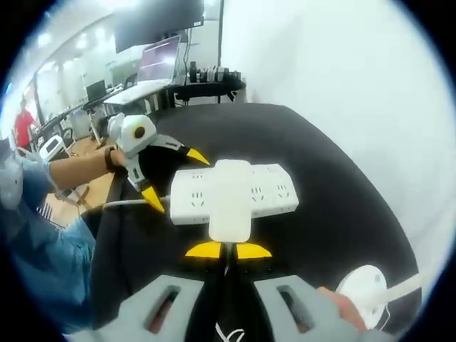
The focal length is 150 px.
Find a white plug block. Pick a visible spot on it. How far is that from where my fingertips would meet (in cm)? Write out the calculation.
Where the fingertips would meet: pixel (241, 233), depth ≈ 12.8 cm
White plug block: pixel (230, 199), depth ≈ 11.5 cm
Forward = object depth − fingertip depth = 11.5 − 12.8 = -1.3 cm
Right of the fingertips ≈ -1.0 cm
Down from the fingertips ≈ -3.4 cm
Distance = √(forward² + right² + down²) = √((-1.3)² + (-1.0)² + (-3.4)²) = 3.8 cm
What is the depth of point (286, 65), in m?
0.62
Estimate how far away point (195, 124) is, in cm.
47.0
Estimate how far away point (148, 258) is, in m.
0.17
